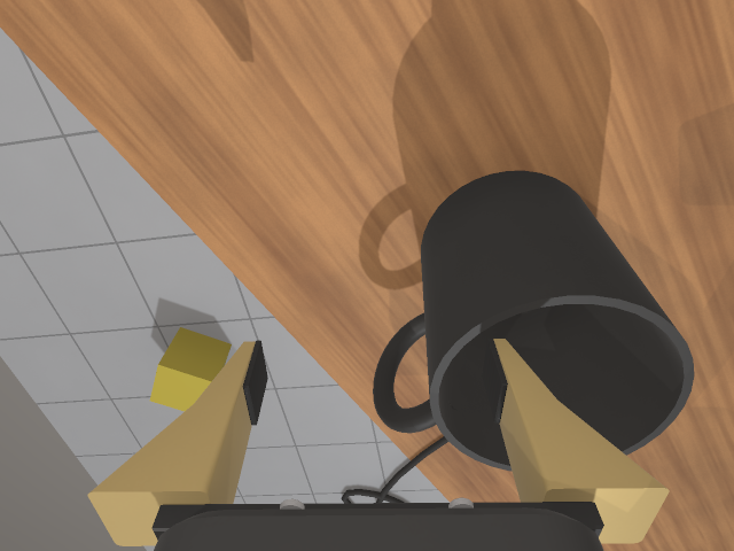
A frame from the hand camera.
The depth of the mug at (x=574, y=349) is 0.223 m.
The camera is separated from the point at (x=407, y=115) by 0.209 m.
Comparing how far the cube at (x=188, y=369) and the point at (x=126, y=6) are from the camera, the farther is the cube at (x=188, y=369).
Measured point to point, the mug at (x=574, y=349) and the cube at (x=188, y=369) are 0.198 m apart.
